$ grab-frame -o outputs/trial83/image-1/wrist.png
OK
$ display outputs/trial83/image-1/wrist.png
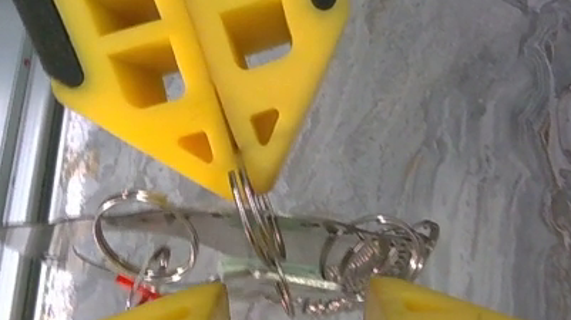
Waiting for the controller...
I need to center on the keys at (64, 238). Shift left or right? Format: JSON {"value": "left"}
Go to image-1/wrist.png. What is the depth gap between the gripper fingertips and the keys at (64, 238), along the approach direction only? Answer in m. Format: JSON {"value_m": 0.14}
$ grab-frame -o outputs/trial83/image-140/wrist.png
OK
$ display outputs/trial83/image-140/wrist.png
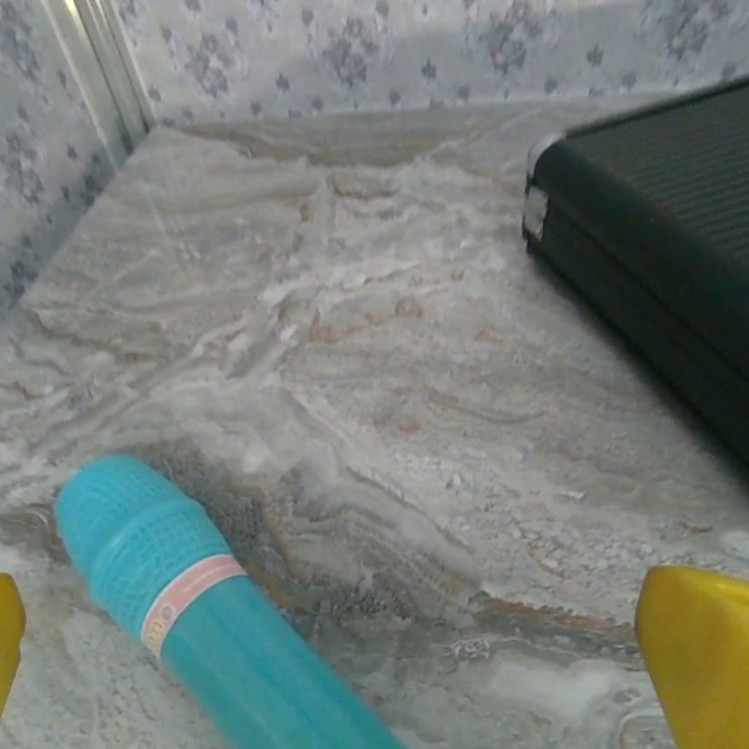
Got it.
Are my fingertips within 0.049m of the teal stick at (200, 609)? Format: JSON {"value": false}
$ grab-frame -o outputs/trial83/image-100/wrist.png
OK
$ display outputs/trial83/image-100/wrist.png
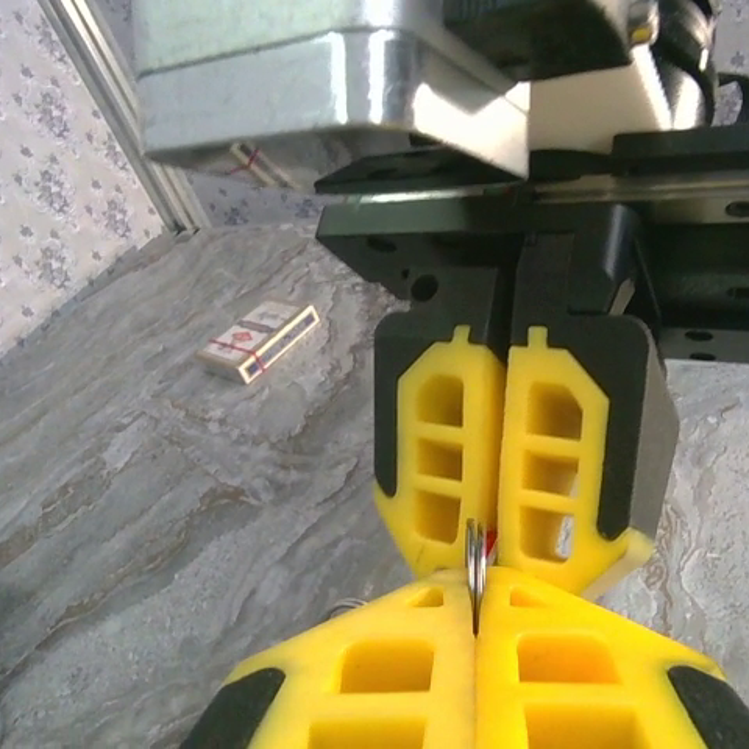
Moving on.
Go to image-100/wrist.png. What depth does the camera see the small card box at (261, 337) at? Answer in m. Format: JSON {"value_m": 0.50}
